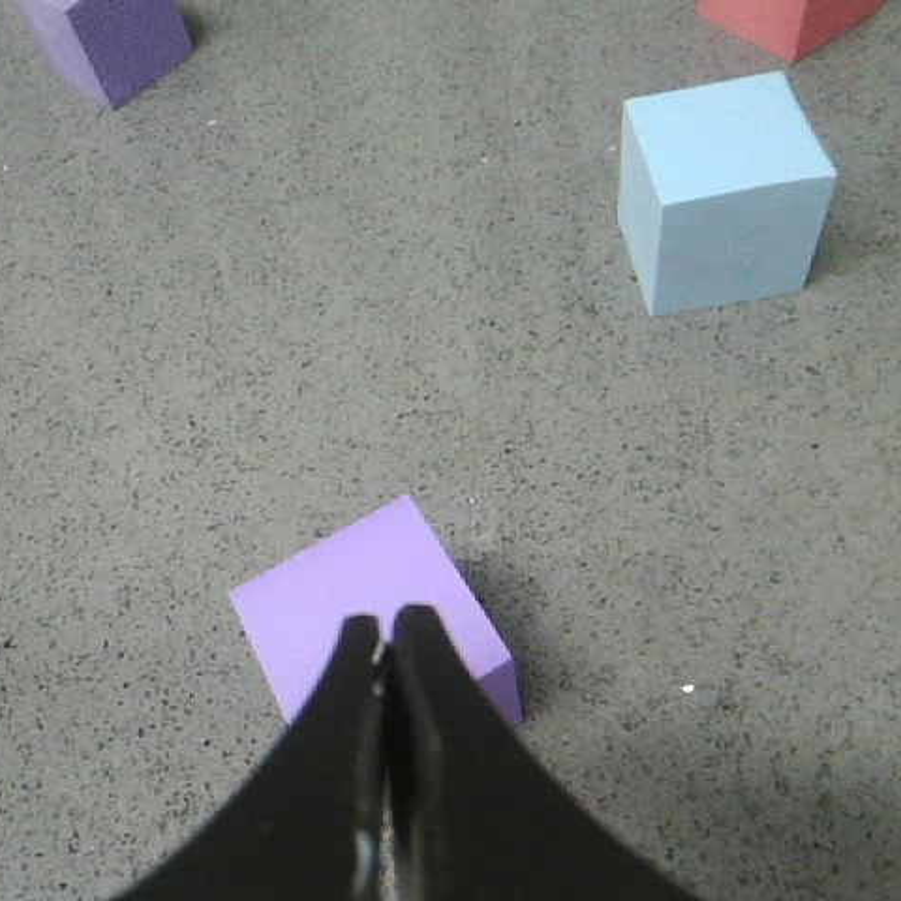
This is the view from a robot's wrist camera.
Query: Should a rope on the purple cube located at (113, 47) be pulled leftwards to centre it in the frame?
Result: no
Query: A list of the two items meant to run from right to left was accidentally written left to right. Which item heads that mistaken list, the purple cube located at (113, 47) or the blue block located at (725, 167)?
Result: the purple cube
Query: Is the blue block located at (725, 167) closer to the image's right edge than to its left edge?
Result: yes
